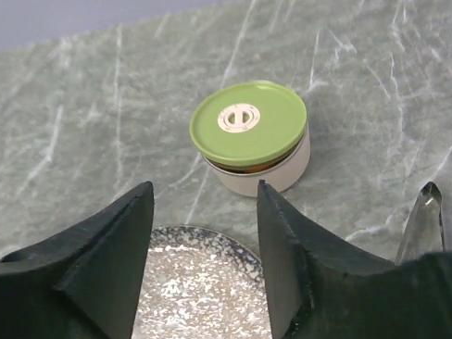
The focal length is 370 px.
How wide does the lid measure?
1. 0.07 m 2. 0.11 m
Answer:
2
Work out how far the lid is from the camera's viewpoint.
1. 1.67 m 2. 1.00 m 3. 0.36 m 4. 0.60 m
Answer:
3
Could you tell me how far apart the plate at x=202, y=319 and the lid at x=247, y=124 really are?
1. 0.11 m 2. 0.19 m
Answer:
2
